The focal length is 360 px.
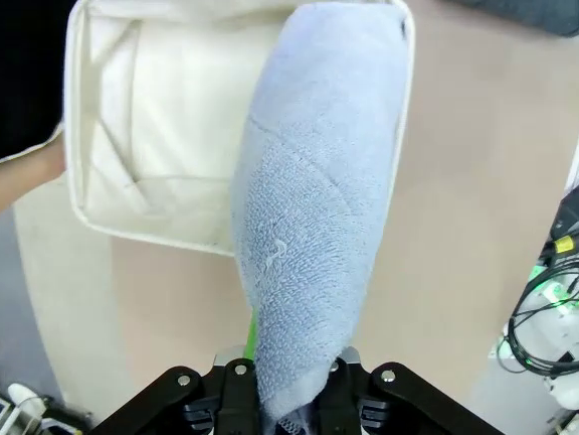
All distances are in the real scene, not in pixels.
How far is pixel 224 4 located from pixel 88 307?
1.747 meters

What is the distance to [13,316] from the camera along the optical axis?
1.671 meters

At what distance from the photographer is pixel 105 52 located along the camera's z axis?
307 millimetres

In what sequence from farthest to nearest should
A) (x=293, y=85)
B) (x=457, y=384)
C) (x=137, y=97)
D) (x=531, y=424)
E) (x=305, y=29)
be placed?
(x=531, y=424) > (x=457, y=384) > (x=137, y=97) > (x=305, y=29) > (x=293, y=85)

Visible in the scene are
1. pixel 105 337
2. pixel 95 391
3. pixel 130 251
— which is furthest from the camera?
pixel 95 391

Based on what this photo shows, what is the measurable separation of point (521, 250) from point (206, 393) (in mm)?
486

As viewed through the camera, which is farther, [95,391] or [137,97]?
[95,391]

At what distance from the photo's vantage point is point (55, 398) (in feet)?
6.390

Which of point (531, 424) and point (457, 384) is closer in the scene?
point (457, 384)

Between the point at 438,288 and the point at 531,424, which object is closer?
the point at 438,288

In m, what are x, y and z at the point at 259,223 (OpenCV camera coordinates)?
(-0.011, 0.002, 0.130)

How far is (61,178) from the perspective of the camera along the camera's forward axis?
1.336 metres

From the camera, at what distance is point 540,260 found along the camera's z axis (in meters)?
0.586

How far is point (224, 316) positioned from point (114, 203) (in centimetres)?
23.0

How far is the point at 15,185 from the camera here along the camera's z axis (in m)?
0.361

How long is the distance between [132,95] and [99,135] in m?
0.064

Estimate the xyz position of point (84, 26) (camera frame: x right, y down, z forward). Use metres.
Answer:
(-0.180, -0.172, 0.258)

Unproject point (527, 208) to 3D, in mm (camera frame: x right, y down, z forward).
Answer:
(316, -14, 413)

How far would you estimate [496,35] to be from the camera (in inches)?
13.11

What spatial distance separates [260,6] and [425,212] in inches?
11.68

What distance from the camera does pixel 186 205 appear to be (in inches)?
14.73

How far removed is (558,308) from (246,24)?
71.2cm

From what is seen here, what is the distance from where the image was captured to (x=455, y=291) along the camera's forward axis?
46.4cm
